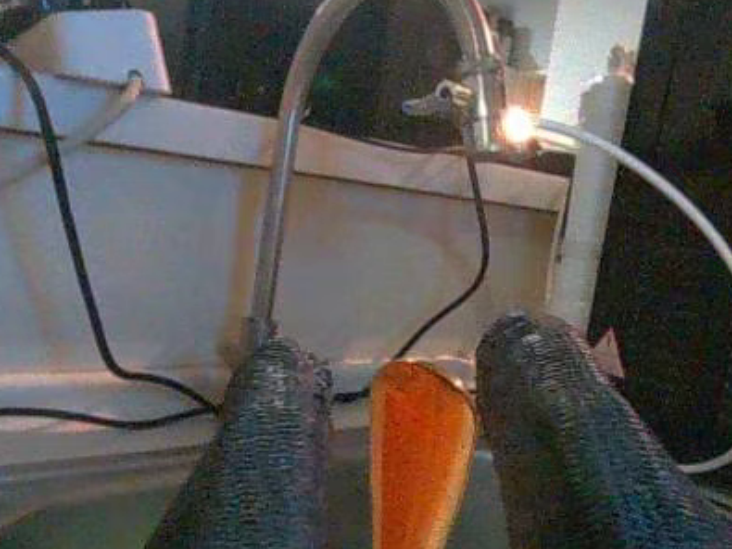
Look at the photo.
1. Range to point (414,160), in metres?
0.660 m.
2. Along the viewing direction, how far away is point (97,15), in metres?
0.458 m.
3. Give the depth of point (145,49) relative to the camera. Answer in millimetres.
478 mm.
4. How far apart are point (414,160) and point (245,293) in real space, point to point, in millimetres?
188 mm.
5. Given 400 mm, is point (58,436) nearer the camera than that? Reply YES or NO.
NO.
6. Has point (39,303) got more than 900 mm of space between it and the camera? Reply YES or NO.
NO.
